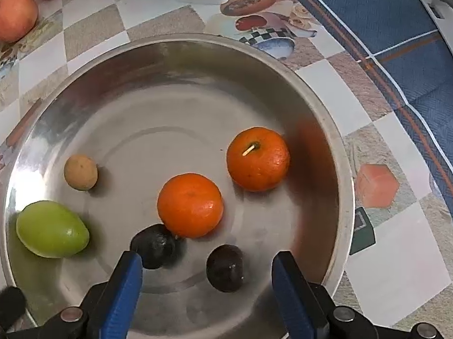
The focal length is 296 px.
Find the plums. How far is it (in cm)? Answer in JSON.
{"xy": [225, 267], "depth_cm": 15.2}
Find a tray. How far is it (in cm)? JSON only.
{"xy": [327, 140], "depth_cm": 14.9}
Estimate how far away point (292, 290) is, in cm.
9.0
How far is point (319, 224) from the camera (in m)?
0.153
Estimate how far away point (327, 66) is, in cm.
19.7
